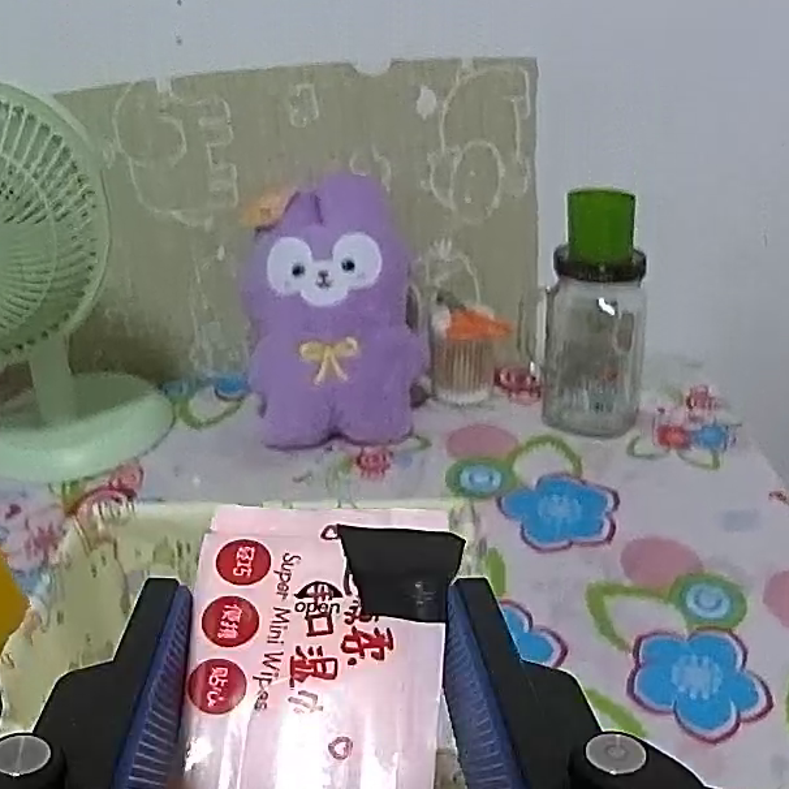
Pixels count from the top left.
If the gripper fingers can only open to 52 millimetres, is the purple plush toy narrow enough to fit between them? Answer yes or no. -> No.
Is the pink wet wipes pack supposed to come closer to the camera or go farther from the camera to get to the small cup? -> Farther.
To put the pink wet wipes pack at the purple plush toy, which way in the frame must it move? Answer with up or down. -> Up.
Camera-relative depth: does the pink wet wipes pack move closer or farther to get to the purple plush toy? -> Farther.
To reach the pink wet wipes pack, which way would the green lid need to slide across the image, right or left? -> Left.
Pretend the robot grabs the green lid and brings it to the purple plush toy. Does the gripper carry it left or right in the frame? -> Left.
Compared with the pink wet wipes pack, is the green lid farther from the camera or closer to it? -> Farther.
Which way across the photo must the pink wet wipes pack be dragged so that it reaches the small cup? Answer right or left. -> Right.
